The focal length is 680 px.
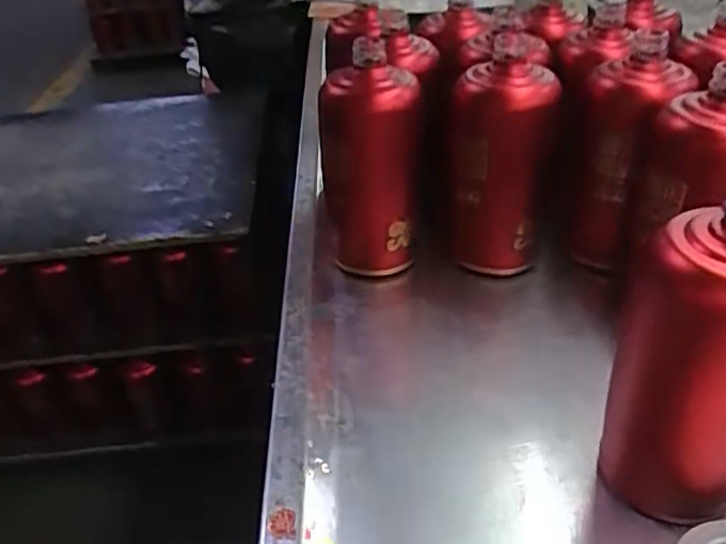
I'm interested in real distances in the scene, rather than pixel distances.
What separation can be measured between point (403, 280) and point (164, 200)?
25.34 inches

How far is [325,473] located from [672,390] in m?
0.206

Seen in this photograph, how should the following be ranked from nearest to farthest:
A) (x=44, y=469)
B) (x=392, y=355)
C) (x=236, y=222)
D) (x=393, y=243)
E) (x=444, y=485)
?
(x=444, y=485), (x=392, y=355), (x=393, y=243), (x=236, y=222), (x=44, y=469)

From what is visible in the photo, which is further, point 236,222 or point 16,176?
point 16,176

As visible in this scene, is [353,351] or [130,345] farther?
[130,345]

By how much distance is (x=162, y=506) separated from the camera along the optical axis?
1.126m

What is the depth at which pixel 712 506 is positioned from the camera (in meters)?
0.374

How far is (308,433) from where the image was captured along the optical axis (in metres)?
0.441

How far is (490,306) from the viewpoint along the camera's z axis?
0.559 m

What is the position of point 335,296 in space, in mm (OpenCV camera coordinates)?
(-23, 20, 569)

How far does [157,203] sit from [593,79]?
0.775 m

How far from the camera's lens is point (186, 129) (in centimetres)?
131.2

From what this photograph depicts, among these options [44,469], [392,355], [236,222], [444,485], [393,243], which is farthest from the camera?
[44,469]

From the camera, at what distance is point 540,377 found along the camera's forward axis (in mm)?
479

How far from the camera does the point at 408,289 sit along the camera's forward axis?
0.582 metres

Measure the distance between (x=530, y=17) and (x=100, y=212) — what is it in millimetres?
765

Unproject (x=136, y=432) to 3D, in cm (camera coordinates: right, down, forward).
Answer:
(-40.9, 29.0, 122.8)

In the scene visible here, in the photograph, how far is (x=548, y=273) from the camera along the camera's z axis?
602 mm

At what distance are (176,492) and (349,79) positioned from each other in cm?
83.2

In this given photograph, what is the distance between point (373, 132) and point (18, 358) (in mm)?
905

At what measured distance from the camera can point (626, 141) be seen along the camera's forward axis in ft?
1.736

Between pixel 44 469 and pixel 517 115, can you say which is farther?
pixel 44 469

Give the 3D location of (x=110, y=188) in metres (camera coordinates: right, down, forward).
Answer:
(-0.427, -0.142, 1.152)
